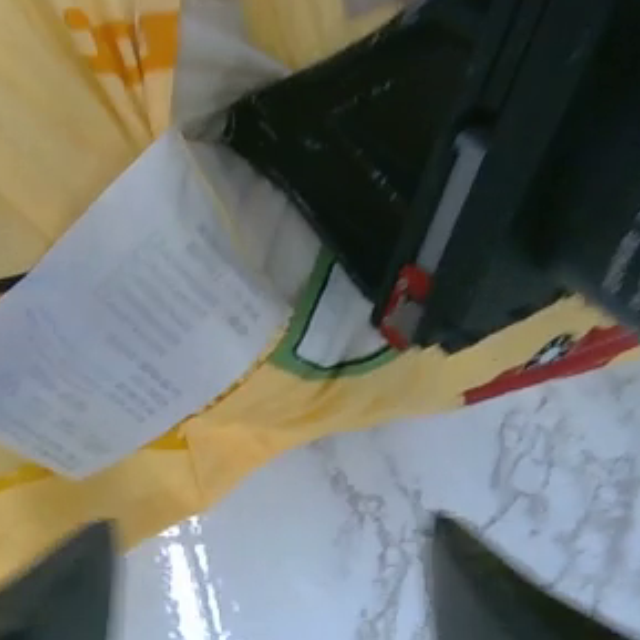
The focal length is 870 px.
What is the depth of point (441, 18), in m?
0.169
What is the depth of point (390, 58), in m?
0.189
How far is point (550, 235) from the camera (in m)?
0.164
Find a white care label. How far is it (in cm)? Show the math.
Position in the image: (136, 322)
Edges: (9, 447), (229, 229)
Size in pixels = sqrt((229 - 9)**2 + (447 - 229)**2) = 310 px
Physical size ~ 7.8 cm
Distance from the camera = focal length * physical size / size in pixels = 870 * 7.8 / 310 = 21.9 cm
